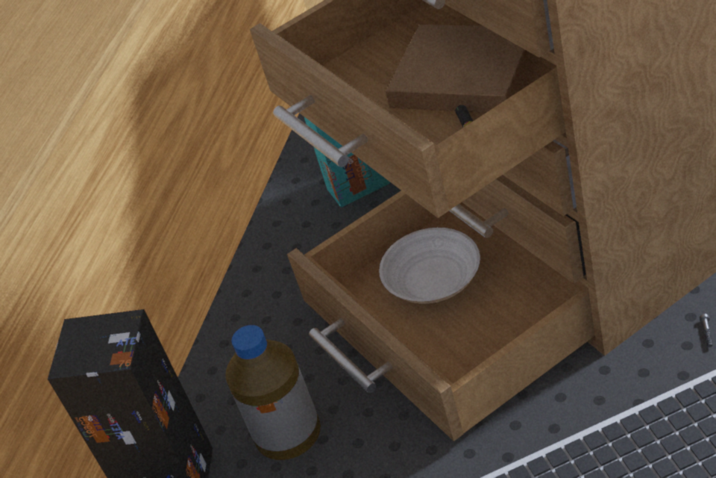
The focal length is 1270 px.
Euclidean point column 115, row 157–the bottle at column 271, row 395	0.6 m
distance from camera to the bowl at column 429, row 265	1.4 m
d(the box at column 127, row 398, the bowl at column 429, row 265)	0.4 m
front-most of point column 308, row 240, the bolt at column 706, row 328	the bolt at column 706, row 328
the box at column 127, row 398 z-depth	1.1 m
